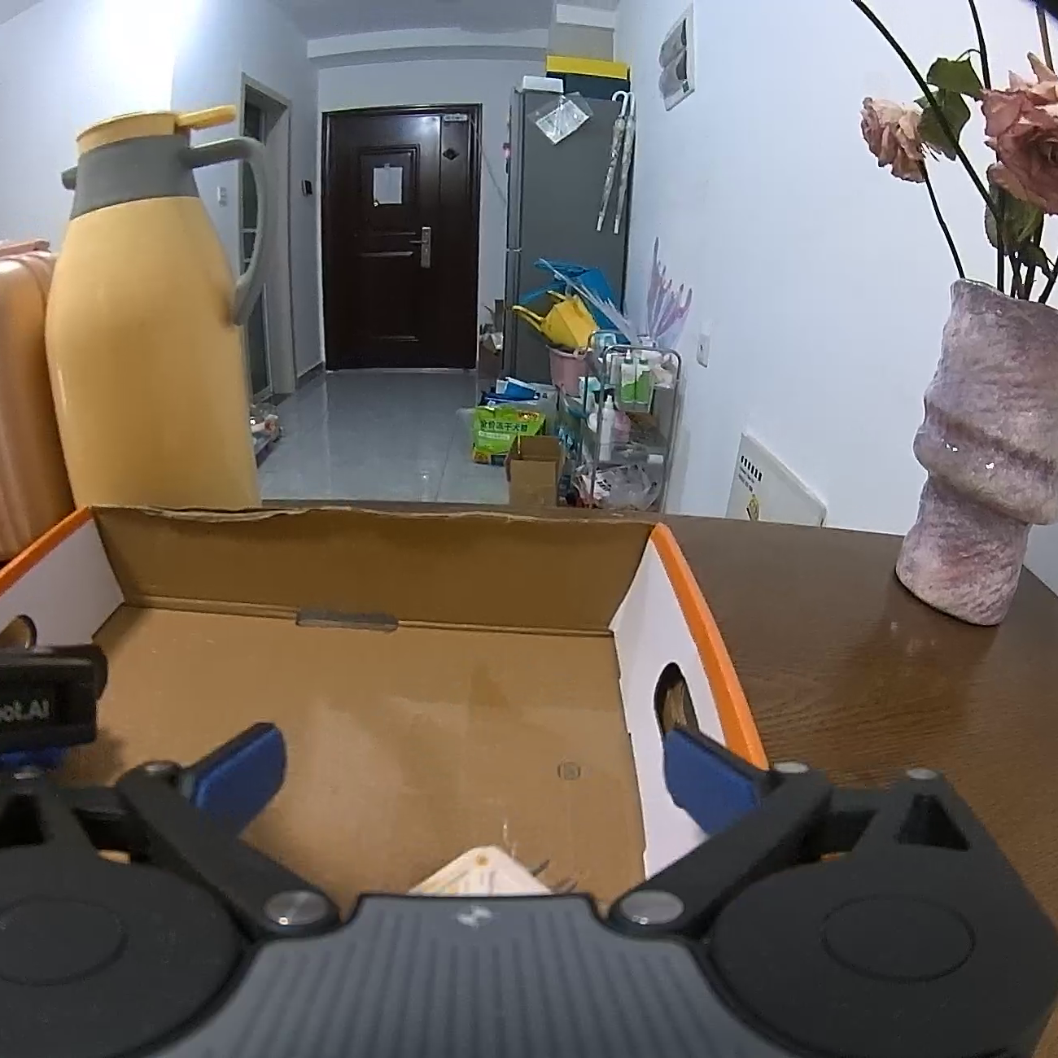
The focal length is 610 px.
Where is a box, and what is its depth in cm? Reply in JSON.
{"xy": [535, 465], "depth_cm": 201.4}
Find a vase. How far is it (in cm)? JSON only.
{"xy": [951, 553], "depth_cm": 34.3}
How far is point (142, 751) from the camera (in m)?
0.246
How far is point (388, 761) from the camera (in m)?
0.252
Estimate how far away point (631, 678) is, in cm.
28.2
